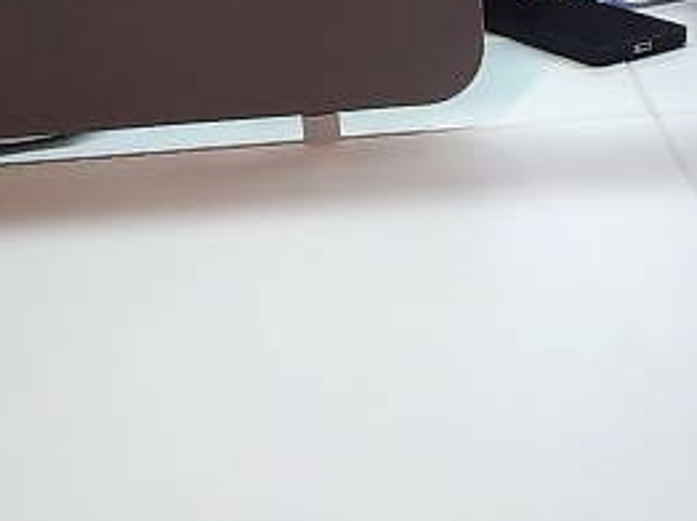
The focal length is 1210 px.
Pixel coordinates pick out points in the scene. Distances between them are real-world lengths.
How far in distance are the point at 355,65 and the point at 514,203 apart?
13.3cm

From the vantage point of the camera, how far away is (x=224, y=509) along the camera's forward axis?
1.363 feet

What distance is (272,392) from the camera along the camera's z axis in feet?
1.571

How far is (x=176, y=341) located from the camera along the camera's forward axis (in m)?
0.525

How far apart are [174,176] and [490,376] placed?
295mm

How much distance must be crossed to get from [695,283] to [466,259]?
103mm

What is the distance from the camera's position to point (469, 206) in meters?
0.626

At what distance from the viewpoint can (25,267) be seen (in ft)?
1.999

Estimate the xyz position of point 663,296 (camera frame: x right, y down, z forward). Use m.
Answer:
(0.134, 0.015, 0.522)

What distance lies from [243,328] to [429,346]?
0.085 meters

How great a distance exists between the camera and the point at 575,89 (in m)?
0.776

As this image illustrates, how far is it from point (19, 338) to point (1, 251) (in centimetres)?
10.4

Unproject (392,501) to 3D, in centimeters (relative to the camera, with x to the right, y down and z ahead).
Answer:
(1.5, 8.1, 41.0)

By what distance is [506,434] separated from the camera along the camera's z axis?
440mm

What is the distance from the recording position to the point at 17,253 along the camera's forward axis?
2.047ft

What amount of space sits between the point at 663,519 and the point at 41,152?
0.500 m

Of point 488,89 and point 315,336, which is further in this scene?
point 488,89

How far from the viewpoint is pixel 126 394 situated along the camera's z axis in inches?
19.26

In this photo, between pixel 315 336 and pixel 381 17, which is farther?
pixel 381 17

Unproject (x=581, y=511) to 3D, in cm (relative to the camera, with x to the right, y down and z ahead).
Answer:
(7.5, 8.1, 39.7)
